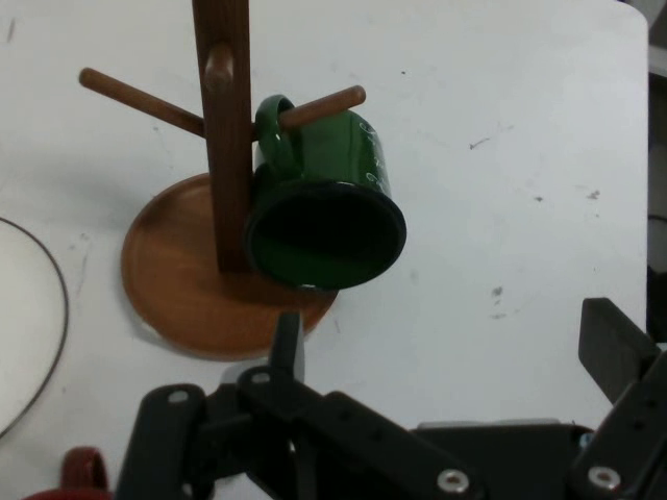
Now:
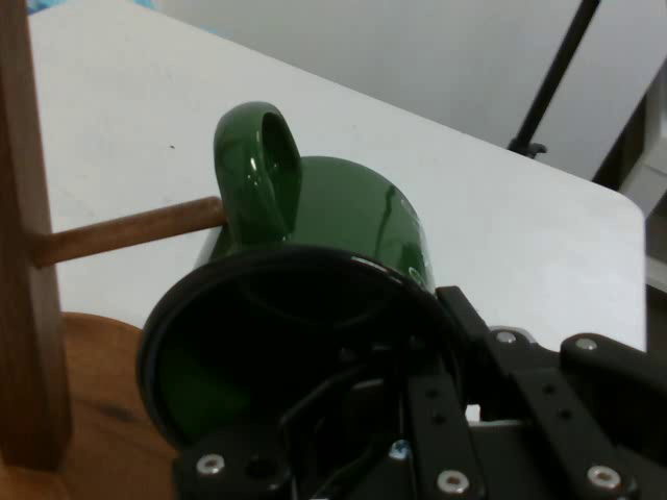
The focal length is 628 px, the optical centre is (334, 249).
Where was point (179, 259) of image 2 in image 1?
hidden
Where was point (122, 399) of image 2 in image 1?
hidden
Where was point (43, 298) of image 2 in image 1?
[252, 162]
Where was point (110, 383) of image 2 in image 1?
hidden
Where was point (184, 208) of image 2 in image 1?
[340, 97]
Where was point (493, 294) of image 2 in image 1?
[523, 114]
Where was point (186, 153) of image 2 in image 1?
[257, 27]
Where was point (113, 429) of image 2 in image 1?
hidden
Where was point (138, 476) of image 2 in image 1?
hidden
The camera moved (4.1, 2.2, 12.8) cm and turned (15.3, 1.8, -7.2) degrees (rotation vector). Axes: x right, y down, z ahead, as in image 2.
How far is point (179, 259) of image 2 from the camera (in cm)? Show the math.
In image 1: hidden, so can't triangulate
Estimated depth ~ 40.2 cm
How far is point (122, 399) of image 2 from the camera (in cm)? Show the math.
In image 1: hidden, so can't triangulate
Estimated depth ~ 30.1 cm
